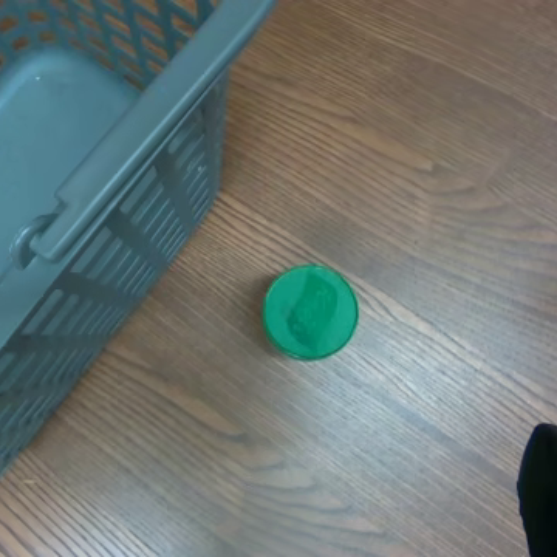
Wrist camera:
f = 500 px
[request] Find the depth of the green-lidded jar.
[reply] About 35cm
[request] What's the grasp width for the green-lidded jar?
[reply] About 6cm
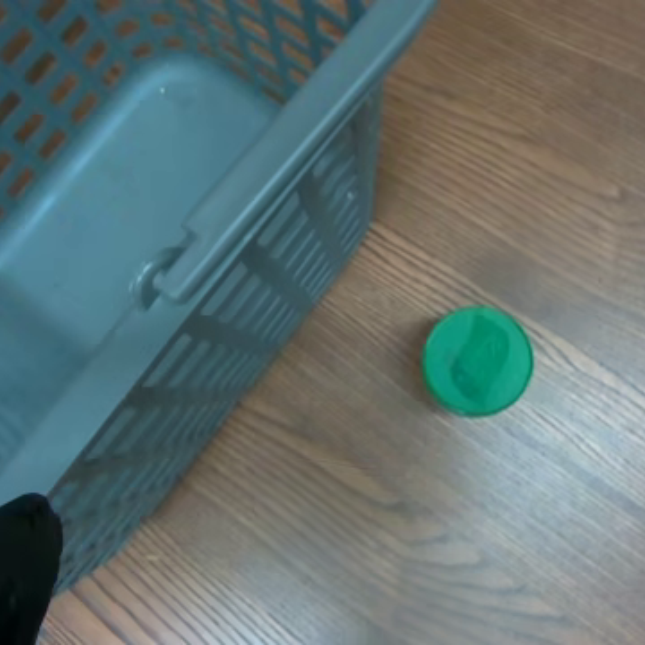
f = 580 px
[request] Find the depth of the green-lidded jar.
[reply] About 35cm
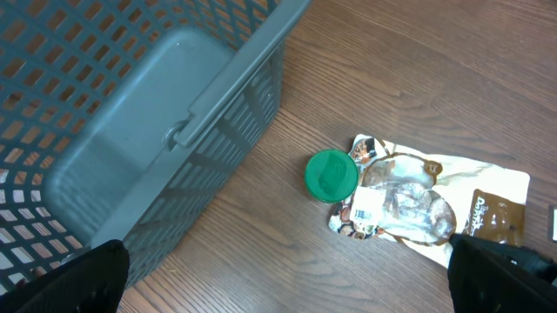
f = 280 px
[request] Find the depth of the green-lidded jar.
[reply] About 35cm
